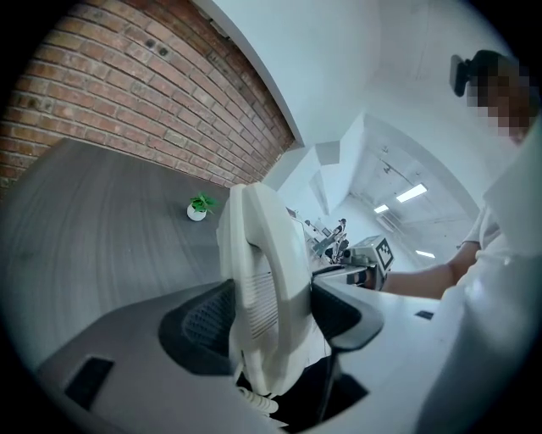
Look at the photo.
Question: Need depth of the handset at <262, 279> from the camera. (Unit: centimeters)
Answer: ~11 cm.

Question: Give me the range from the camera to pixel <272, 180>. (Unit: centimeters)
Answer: ~111 cm.

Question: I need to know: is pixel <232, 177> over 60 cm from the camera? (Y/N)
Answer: Y.

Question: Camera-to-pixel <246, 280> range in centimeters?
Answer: ~10 cm.

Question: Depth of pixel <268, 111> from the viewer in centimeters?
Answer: ~69 cm.

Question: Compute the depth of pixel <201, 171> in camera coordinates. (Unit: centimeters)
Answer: ~69 cm.

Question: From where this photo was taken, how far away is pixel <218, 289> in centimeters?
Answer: ~8 cm.

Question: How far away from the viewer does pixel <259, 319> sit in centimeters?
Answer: ~10 cm.

